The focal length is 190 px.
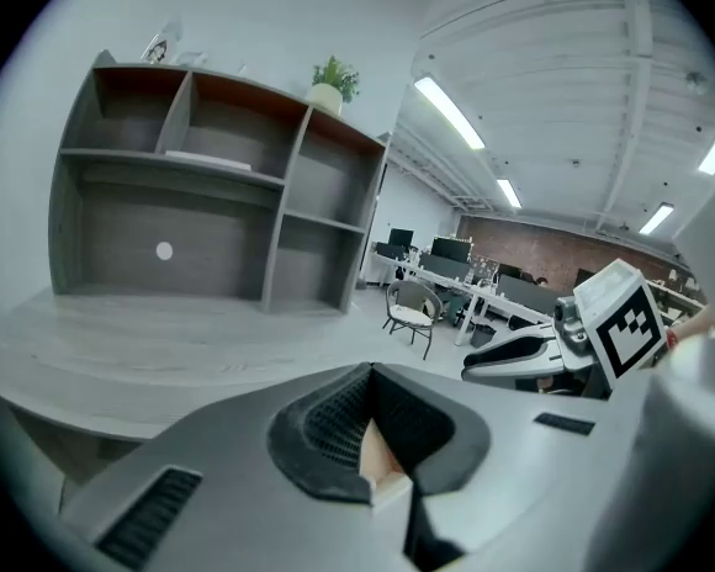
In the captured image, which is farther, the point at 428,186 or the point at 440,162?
the point at 428,186

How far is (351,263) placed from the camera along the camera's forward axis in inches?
23.52

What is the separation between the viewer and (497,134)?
1.659 meters

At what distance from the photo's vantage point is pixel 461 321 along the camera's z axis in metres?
3.077

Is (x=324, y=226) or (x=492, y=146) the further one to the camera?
(x=492, y=146)

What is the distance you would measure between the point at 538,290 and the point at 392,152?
334.2cm

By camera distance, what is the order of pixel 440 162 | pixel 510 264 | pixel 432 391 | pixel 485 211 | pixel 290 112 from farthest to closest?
1. pixel 485 211
2. pixel 510 264
3. pixel 440 162
4. pixel 290 112
5. pixel 432 391

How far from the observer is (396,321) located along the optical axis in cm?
152.1

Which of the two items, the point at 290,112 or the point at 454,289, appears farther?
the point at 454,289

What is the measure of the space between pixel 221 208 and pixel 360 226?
1.350ft

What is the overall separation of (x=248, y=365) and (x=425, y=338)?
2.214 m

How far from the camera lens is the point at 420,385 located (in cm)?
7.4

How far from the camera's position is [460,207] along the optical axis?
15.443ft

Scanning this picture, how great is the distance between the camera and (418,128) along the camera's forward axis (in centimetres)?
215.7

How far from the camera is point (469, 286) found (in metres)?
2.071

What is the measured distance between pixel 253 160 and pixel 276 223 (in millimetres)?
223

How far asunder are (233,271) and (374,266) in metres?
3.753

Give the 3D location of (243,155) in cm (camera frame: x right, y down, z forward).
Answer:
(-31.8, -35.2, 39.9)

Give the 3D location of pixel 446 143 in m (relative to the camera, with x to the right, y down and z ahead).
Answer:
(1.410, -2.267, 2.297)

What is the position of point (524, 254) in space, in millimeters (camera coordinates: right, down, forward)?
(4195, -748, 3636)

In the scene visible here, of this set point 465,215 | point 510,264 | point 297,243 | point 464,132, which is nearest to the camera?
point 297,243

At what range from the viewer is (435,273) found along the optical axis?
2.536 metres

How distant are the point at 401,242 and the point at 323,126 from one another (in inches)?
120.01
